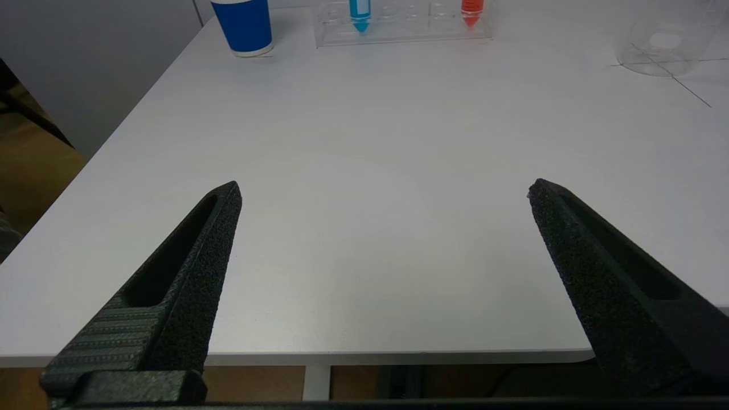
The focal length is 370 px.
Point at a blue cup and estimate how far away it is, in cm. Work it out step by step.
Position in the image: (244, 19)
Opposite edges: (222, 29), (270, 24)
Size in pixels = √((270 − 222)² + (29 − 24)²) = 48 px
Actual size ≈ 6.2 cm
Distance from the camera = focal length × actual size ÷ size in pixels = 370 × 6.2 ÷ 48 = 47.8 cm
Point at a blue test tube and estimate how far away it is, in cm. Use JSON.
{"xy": [357, 17], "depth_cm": 50.8}
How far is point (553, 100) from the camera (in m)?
0.388
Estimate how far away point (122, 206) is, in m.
0.319
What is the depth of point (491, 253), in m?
0.259
